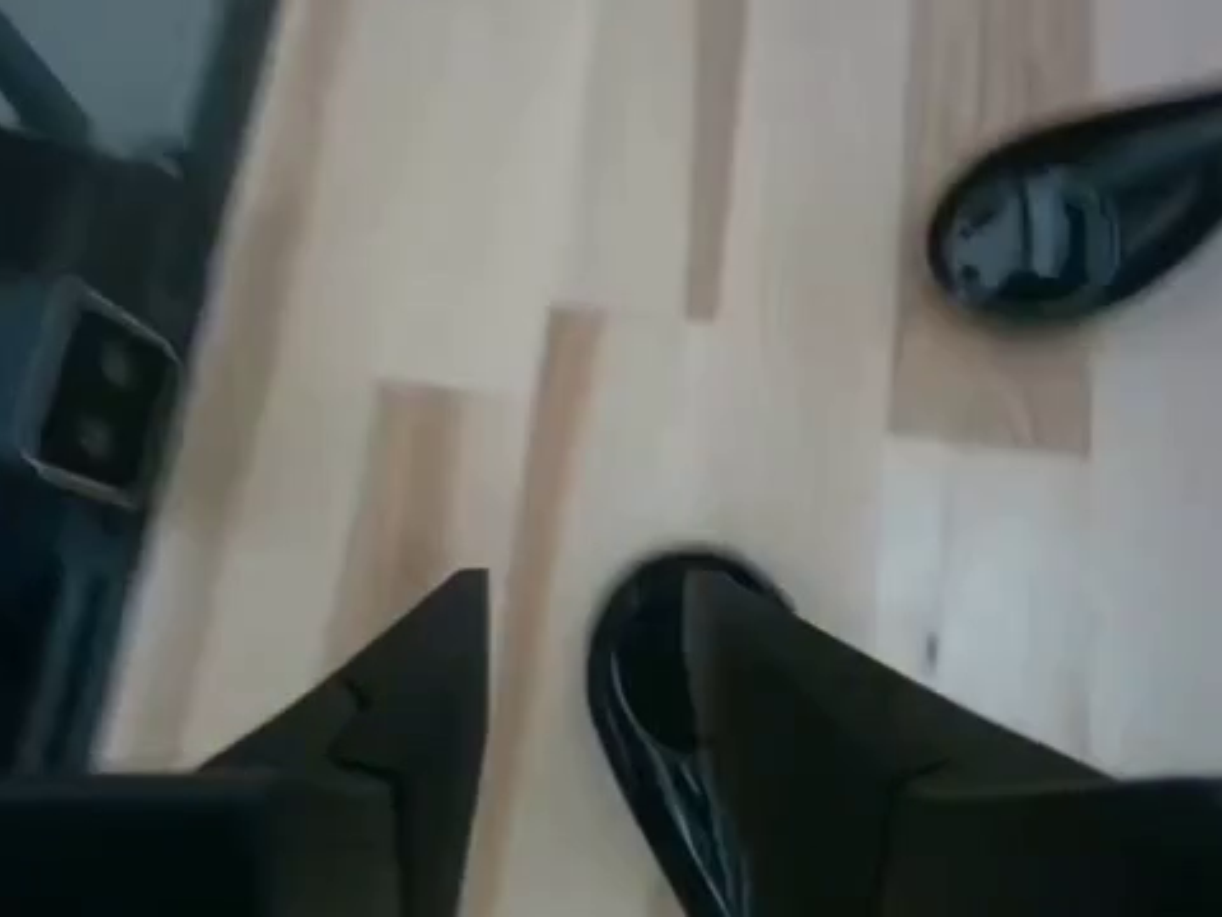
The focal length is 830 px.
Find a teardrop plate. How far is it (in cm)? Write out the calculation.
Pixel: (1108, 199)
Endpoints: (1109, 109), (1156, 279)
Apparent size = √((1156 − 1109)² + (279 − 109)²) = 176 px
Real size ≈ 4.3 cm
Distance from the camera = focal length × real size / apparent size = 830 × 4.3 / 176 = 20.3 cm
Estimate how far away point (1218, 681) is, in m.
0.182
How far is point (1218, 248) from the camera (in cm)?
20.5
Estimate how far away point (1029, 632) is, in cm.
19.0
